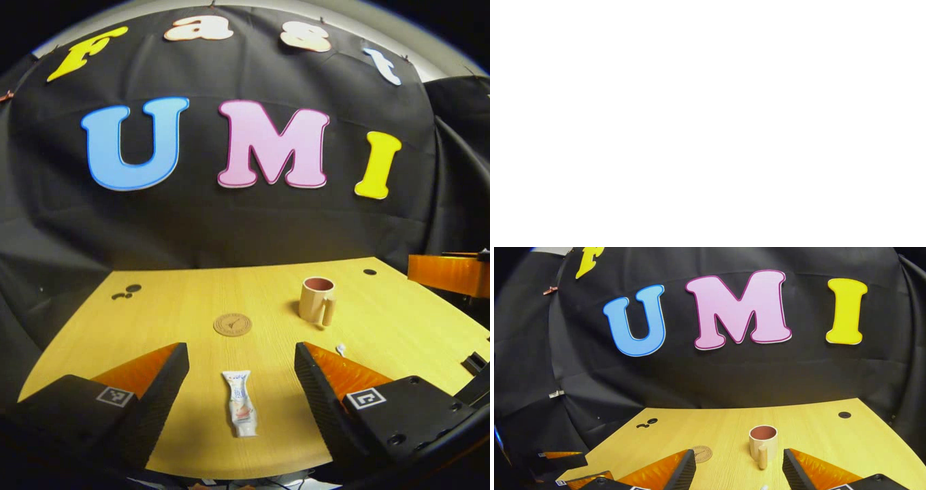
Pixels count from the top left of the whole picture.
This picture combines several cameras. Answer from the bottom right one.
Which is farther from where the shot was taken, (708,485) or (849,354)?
(849,354)

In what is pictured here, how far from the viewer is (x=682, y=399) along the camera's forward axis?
0.855 metres

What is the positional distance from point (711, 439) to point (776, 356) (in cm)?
41.5

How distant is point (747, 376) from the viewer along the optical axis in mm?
677

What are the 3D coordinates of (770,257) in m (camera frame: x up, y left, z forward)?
(0.443, -0.189, 0.465)

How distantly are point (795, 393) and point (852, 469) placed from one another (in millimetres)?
444

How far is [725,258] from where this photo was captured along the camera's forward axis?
19.57 inches

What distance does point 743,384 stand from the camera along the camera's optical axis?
2.287 ft

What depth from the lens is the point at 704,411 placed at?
32.17 inches

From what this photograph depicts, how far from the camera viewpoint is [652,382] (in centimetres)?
83.3

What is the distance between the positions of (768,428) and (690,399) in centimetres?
48.0

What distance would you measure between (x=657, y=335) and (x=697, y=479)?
0.586 metres

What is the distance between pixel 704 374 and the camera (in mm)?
720

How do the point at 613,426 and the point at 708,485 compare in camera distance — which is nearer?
the point at 708,485

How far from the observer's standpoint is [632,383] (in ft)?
2.783

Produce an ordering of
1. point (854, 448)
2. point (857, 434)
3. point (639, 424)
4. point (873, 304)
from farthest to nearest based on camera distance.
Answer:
1. point (639, 424)
2. point (873, 304)
3. point (857, 434)
4. point (854, 448)

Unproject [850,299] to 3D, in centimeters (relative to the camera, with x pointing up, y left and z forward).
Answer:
(30.7, -50.7, 44.4)
